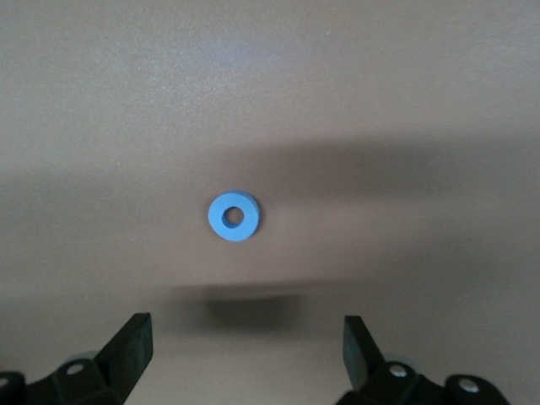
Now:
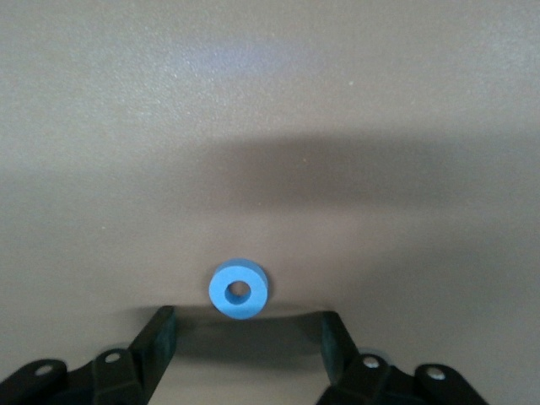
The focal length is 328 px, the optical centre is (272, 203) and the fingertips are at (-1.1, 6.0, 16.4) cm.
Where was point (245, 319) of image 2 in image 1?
[237, 242]
